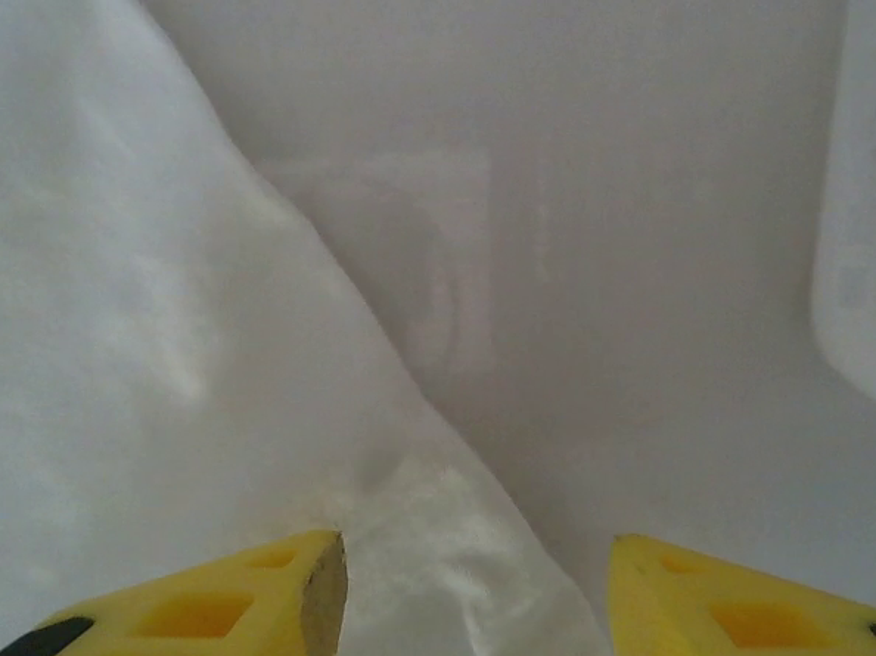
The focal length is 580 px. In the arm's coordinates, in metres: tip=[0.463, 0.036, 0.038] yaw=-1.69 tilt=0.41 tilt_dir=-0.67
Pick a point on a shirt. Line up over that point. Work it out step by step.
Shirt: at (444, 591)
Where the gripper would land: (458, 521)
Offset right in the image ~ -0.003 m
Offset up in the image ~ -0.014 m
Image right, in the arm's axes = (cos(yaw), sin(yaw)) = (cos(-1.69), sin(-1.69)) = (-0.119, -0.993)
Image up, in the arm's axes = (-sin(yaw), cos(yaw)) = (0.993, -0.119)
Move = offset right * image right + offset up * image up = -0.003 * (-0.119, -0.993) + (-0.014) * (0.993, -0.119) = (-0.014, 0.005) m
New position = tip + move = (0.463, 0.036) + (-0.014, 0.005) = (0.449, 0.041) m
Length of the move = sqrt((-0.014)**2 + 0.005**2) = 0.015 m
Lined up to begin with (within 0.02 m)? 0.015 < 0.02, so yes
